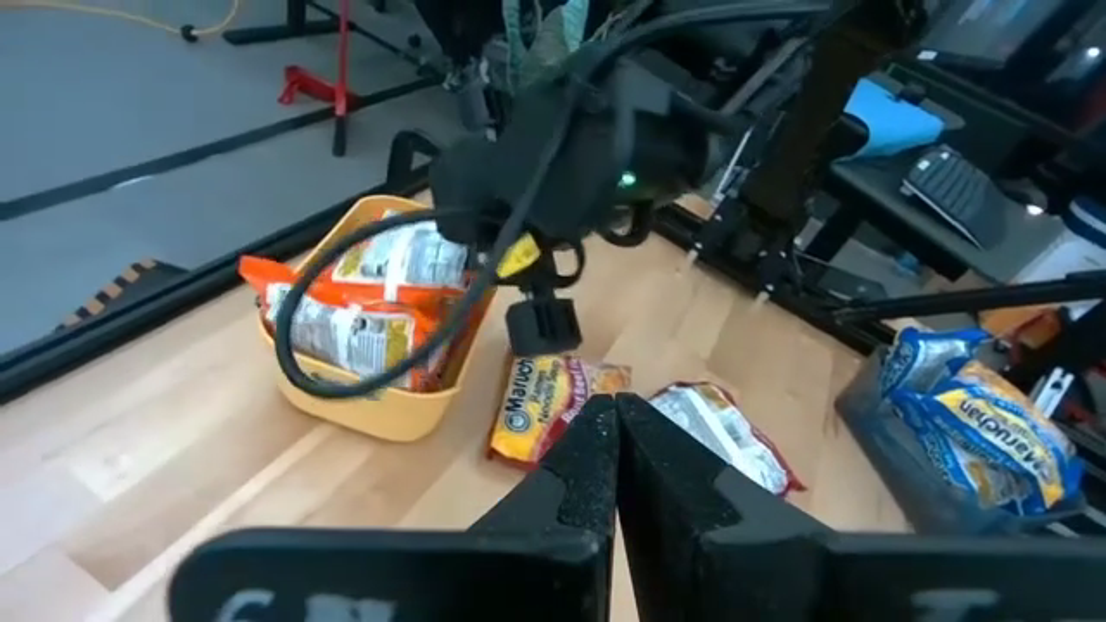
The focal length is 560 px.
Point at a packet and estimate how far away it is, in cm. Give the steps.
Location: (697, 405)
Edges: (672, 386), (802, 485)
Apparent size = √((802 - 672)² + (485 - 386)²) = 163 px
True size ≈ 14.1 cm
Distance = focal length × true size / apparent size = 560 × 14.1 / 163 = 48.4 cm
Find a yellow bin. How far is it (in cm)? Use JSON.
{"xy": [398, 415], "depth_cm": 38.9}
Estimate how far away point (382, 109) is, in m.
2.434
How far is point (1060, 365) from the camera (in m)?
0.628
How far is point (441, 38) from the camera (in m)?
2.705
